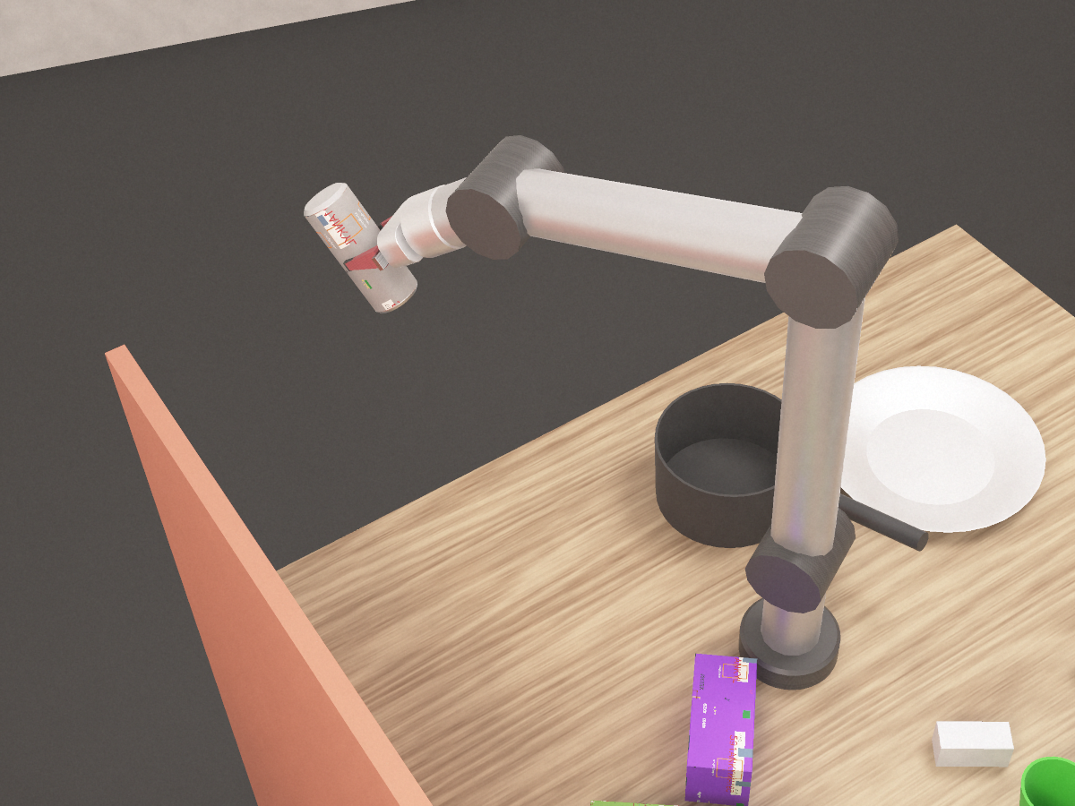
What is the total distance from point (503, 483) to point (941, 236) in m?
0.711

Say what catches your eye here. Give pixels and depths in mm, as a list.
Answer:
- pot (735, 460): 1920 mm
- block (972, 743): 1618 mm

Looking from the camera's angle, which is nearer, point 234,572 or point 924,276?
point 234,572

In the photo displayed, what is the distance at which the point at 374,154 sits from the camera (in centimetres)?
335.0

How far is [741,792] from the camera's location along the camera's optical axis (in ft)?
5.249

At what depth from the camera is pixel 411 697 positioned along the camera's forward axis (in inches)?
67.81

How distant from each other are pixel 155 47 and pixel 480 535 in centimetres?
215.8

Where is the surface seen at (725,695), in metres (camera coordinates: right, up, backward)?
(0.188, -0.293, -1.627)

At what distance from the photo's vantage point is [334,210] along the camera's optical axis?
63.24 inches

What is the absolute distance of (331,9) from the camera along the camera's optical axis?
3.683 meters

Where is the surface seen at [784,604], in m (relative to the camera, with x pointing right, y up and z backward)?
(0.245, -0.200, -1.613)

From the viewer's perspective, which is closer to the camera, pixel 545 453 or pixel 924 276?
pixel 545 453

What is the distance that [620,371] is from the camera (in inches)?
114.46

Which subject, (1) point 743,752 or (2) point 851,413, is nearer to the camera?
(1) point 743,752

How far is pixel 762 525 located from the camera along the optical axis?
1818mm

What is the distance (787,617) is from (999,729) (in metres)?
0.237

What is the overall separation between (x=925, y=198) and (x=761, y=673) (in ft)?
5.644

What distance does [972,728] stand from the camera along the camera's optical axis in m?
1.630
